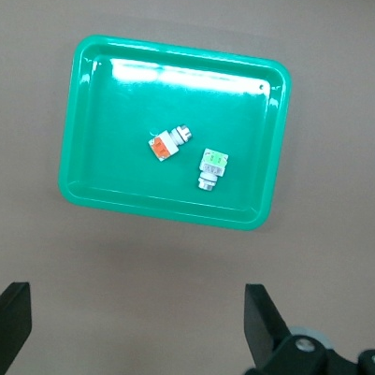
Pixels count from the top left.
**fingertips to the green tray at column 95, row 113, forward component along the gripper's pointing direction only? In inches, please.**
16.9 inches

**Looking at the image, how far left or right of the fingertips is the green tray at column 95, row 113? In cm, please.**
left: 9.8 centimeters

